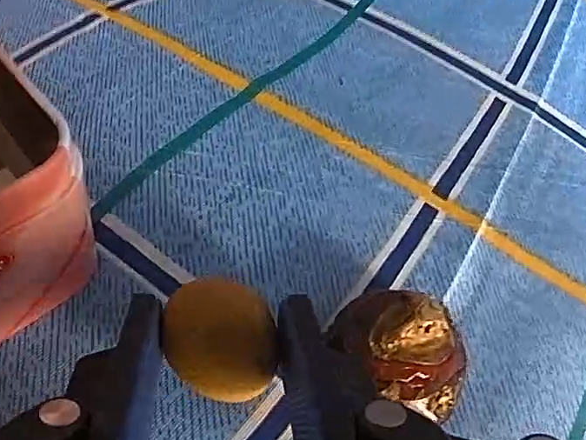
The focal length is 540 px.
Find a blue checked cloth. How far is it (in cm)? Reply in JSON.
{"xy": [332, 70], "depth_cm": 21.1}
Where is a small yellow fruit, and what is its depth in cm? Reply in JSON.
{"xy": [216, 329], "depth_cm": 10.8}
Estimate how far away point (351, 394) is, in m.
0.081
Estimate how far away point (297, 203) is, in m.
0.163
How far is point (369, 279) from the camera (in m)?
0.147
